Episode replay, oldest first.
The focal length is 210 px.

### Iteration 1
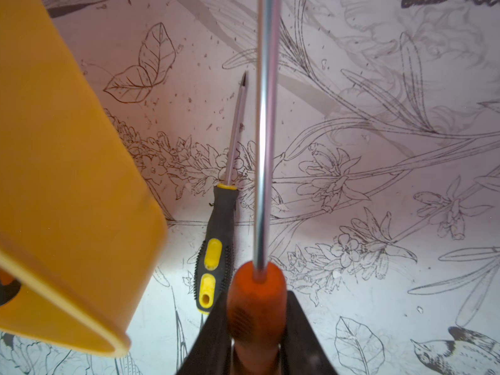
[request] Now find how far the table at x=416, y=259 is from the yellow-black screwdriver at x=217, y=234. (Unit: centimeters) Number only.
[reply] 13.7
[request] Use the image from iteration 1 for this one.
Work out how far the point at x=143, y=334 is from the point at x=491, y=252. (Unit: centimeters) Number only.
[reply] 26.4
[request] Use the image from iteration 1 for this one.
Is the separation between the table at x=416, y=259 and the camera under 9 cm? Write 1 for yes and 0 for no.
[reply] 0

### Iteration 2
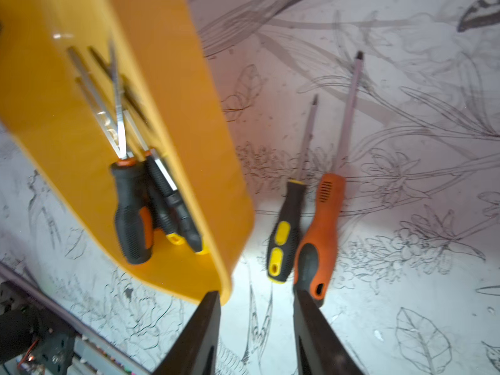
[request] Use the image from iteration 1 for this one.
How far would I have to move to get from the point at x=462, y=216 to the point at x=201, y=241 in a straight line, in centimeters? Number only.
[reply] 18.1

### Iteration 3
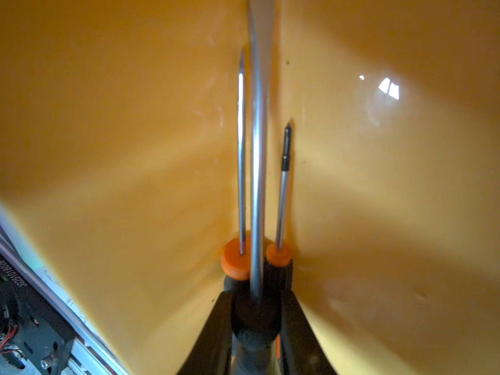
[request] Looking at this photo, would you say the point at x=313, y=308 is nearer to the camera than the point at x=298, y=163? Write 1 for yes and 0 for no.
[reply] 0
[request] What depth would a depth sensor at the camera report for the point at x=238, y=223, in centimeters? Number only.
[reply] 9.5
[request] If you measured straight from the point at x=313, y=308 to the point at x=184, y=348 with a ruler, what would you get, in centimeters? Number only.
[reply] 6.5

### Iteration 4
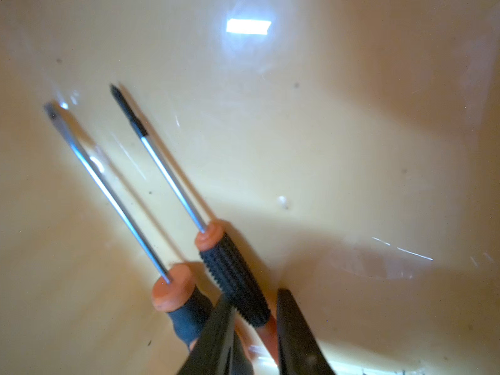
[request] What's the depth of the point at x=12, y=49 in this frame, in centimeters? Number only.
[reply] 7.2
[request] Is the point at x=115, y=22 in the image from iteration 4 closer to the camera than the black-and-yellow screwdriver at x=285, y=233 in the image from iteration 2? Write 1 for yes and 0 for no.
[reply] 1
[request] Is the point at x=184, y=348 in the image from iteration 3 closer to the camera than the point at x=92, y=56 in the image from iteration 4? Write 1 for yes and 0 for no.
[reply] 0
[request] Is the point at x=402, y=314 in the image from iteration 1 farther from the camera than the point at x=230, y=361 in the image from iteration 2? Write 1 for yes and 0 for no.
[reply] 0
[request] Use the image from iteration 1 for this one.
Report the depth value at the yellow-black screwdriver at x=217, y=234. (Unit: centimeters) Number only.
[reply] 14.3
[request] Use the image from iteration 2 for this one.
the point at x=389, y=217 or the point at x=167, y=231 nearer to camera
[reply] point at x=389, y=217
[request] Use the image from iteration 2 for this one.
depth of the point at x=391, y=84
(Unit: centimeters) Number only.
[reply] 16.6
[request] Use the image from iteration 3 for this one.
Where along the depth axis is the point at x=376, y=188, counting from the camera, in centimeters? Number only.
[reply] 6.3
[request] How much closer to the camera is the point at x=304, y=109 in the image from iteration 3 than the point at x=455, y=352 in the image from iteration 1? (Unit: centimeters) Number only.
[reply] 7.8
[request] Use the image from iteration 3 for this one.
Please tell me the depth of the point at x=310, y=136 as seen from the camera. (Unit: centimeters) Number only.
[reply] 6.7
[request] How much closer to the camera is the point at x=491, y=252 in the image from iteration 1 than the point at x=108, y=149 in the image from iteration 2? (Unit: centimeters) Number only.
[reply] 8.2
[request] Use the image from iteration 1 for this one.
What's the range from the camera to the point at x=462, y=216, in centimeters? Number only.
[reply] 13.5
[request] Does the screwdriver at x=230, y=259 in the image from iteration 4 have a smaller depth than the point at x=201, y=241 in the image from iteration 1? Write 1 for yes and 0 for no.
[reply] 1
